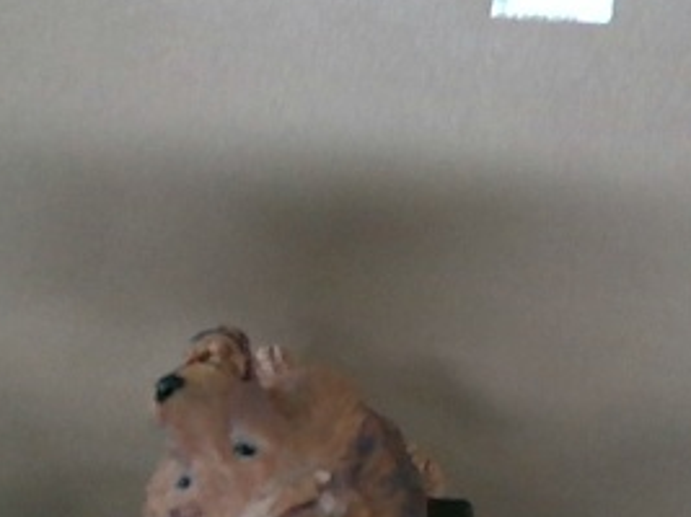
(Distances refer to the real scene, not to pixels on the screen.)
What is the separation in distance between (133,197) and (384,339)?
0.190ft

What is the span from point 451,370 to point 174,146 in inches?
2.82

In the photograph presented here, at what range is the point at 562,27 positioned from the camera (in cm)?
19.1

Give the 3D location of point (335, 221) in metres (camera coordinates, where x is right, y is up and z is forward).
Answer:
(-0.002, 0.008, 0.201)

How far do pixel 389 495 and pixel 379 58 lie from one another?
0.098 m

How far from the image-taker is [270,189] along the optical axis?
0.201 metres

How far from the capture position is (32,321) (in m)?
0.209

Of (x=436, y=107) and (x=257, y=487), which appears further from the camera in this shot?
(x=436, y=107)

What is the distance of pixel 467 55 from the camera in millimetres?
193

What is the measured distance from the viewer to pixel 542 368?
0.668 ft

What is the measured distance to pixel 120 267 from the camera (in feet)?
0.674

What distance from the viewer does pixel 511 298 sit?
201mm

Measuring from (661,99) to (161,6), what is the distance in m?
0.100

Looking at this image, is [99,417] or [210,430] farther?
[99,417]

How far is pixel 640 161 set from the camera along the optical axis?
0.639 ft

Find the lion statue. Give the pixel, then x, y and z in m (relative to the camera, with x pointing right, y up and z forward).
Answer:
(283,495), at (-0.007, -0.027, 0.117)

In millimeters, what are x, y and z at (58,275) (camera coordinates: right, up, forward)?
(-58, -3, 207)
